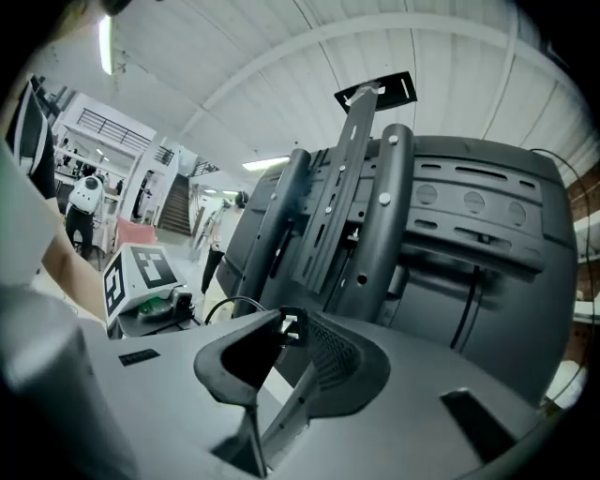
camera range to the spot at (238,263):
21.3 in.
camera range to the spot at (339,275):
9.7 in.
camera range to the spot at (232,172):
146.3 in.
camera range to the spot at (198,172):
200.4 in.
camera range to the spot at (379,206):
5.7 in.
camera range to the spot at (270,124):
67.8 in.
